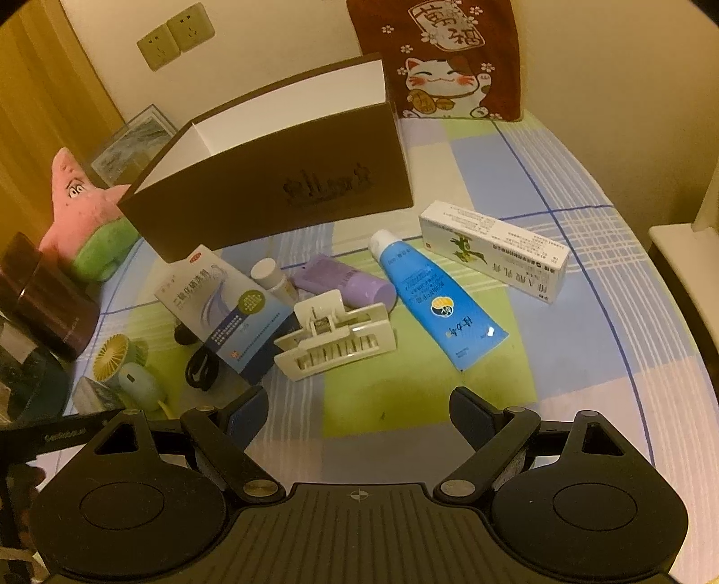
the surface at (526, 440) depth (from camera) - 2.9 in.
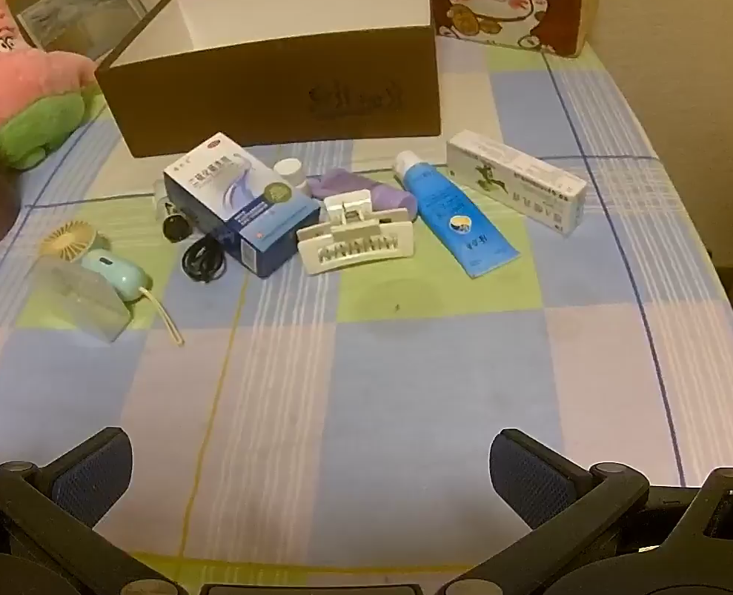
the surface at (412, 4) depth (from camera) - 25.2 in.
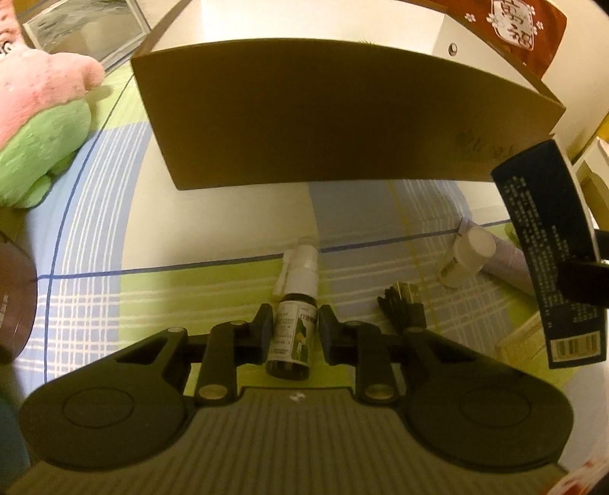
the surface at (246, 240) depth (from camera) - 7.7 in.
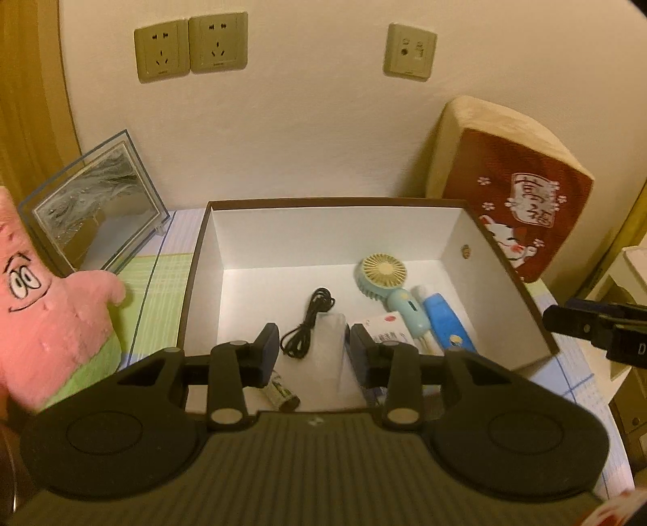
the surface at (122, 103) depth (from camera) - 14.1 in.
